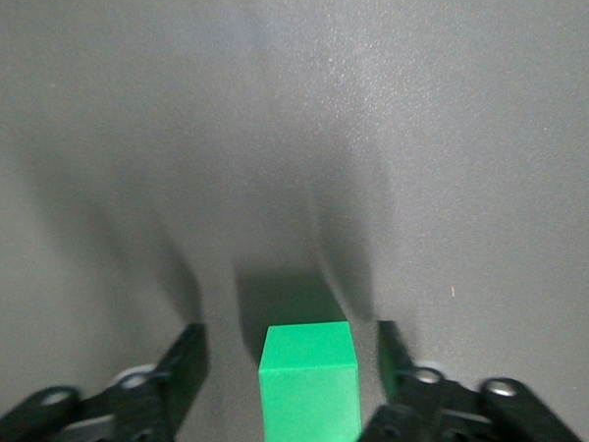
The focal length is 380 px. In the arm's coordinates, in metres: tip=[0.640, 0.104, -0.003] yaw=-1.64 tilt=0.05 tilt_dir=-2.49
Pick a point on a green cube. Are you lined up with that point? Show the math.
Green cube: pixel (306, 376)
Where the gripper would land: (293, 354)
Offset right in the picture ~ 0.005 m
Offset up in the picture ~ 0.010 m (measured in the arm's xy plane; from this camera angle, the point appears below the landing spot)
Picture right, in the arm's axes = (cos(yaw), sin(yaw)) = (cos(-1.64), sin(-1.64)) = (-0.069, -0.998)
Picture up, in the arm's axes = (-sin(yaw), cos(yaw)) = (0.998, -0.069)
Move = offset right * picture right + offset up * picture up = 0.005 * (-0.069, -0.998) + 0.010 * (0.998, -0.069) = (0.010, -0.006) m
New position = tip + move = (0.640, 0.104) + (0.010, -0.006) = (0.650, 0.098) m
Length of the move = sqrt(0.010**2 + (-0.006)**2) = 0.012 m
Lined up (within 0.02 m)? 0.012 < 0.02, so yes
